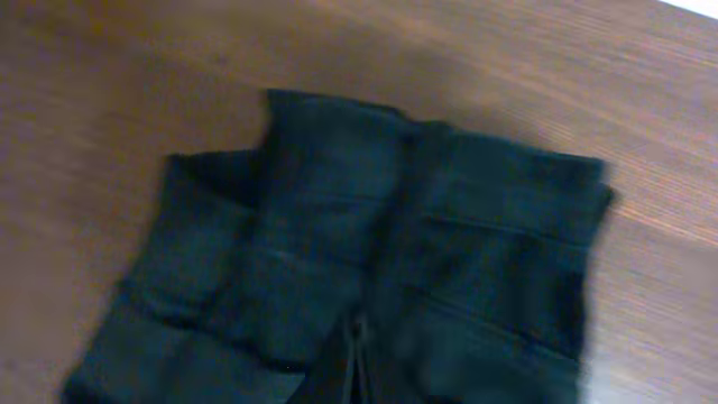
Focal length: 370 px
the spot at pixel (463, 324) z distance from camera: 22.8 centimeters
depth of the spot at pixel (499, 323): 22.8 centimeters
camera-to-spot at pixel (342, 159) distance: 22.8 centimeters
distance camera to the spot at pixel (393, 259): 23.1 centimeters
